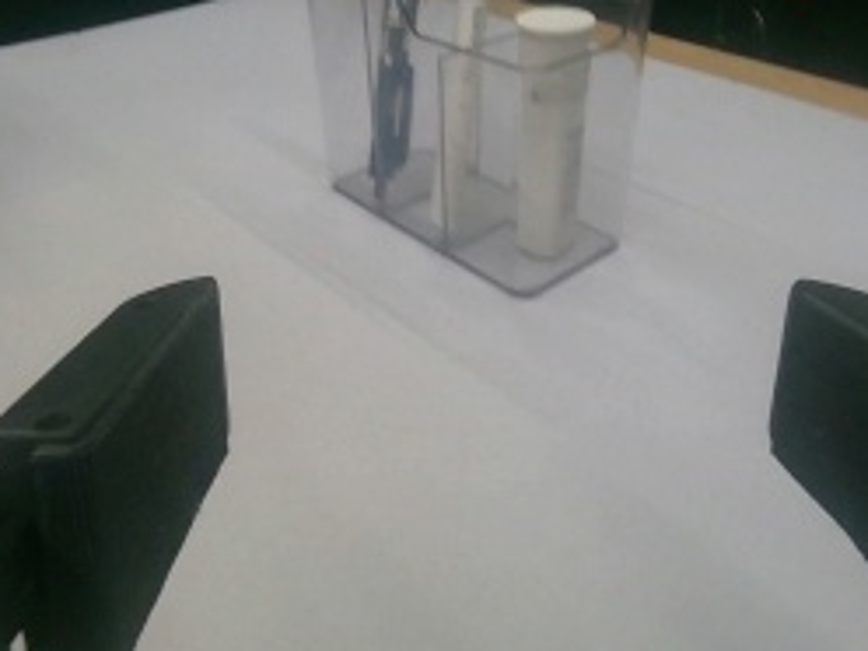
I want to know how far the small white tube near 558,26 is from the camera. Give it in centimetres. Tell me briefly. 25.1 cm, roughly.
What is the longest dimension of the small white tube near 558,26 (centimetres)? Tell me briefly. Approximately 8.7 cm.
